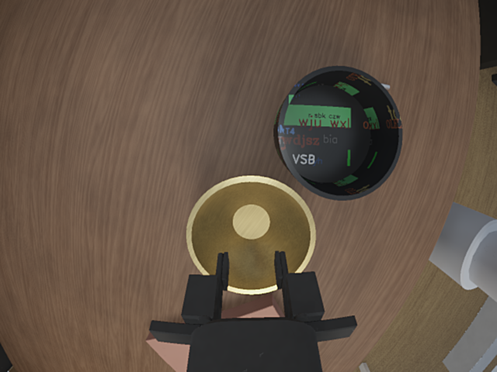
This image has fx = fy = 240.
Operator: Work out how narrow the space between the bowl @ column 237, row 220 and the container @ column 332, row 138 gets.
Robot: 0.6 cm.
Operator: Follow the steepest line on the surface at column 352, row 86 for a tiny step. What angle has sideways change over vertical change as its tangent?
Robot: 1°.
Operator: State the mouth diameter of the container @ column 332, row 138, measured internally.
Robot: 7.5 cm.
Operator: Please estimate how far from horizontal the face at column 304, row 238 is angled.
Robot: 66°.
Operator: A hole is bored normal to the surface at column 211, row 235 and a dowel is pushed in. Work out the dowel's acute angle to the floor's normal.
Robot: 53°.
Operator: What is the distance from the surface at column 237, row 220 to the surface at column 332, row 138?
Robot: 9.6 cm.
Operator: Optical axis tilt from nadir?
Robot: 11°.
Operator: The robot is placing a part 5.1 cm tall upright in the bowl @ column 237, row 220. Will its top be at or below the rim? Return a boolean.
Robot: False
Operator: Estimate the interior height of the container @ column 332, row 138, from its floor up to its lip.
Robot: 3.9 cm.
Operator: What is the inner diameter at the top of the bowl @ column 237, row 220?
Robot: 7.7 cm.
